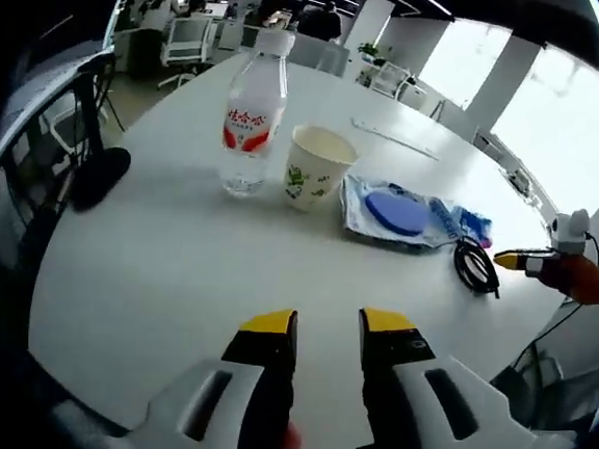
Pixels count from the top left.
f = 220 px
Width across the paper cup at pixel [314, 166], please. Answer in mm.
Roughly 60 mm.
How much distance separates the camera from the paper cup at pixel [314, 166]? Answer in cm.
Roughly 20.6 cm.
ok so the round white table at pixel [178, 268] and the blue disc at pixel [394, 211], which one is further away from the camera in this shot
The blue disc.
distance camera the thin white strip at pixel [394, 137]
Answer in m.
Roughly 0.553 m.
